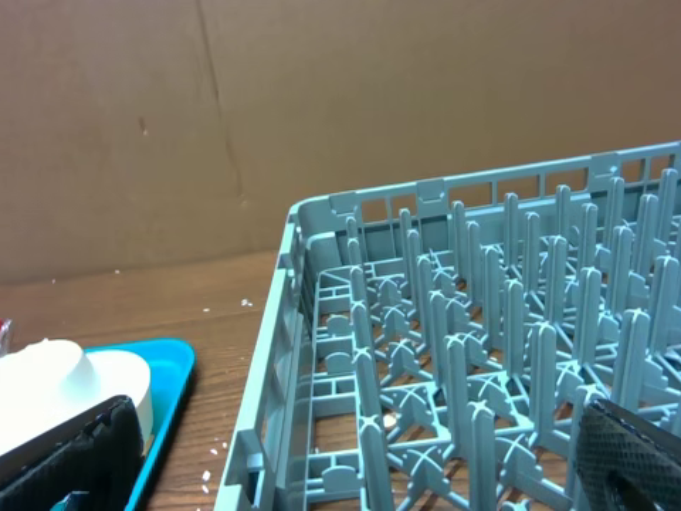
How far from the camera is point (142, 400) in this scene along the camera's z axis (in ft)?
1.114

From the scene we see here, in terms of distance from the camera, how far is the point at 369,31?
0.528 m

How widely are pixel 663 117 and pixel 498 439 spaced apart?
1.678 feet

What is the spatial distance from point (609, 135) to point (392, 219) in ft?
1.041

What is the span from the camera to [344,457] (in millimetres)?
288

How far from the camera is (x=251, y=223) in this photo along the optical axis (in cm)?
64.1

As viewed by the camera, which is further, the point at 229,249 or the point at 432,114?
the point at 229,249

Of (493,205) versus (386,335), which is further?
(493,205)

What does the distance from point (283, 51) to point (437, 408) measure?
0.431m

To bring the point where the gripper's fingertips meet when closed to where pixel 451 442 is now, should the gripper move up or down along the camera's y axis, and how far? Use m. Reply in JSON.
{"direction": "down", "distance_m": 0.081}

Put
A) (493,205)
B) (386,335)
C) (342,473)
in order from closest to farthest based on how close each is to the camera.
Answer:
(342,473)
(386,335)
(493,205)

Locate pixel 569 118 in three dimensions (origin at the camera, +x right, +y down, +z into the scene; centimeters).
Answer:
(28.9, -17.3, 56.7)

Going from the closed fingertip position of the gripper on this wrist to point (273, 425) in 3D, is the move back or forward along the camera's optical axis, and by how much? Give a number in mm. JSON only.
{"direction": "forward", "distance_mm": 151}

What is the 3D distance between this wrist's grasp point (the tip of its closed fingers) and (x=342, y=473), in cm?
20.2

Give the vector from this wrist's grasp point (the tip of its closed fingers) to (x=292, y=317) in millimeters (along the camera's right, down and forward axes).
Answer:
(-38, 11, 244)

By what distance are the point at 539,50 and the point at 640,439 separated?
22.28 inches

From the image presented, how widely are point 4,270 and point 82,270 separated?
0.380 ft

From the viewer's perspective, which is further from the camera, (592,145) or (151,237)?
(151,237)

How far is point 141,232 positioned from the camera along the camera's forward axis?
651 mm

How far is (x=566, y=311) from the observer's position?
387 mm

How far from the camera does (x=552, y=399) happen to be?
0.276m

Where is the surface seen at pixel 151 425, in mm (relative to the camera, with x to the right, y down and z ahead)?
(-143, 128, 353)

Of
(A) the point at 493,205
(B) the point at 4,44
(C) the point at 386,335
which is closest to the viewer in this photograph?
(C) the point at 386,335

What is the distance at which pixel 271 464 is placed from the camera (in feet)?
0.770

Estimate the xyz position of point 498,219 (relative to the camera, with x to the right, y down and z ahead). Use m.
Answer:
(0.174, -0.040, 0.499)

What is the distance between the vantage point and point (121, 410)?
0.090 meters

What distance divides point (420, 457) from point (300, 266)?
0.700 ft
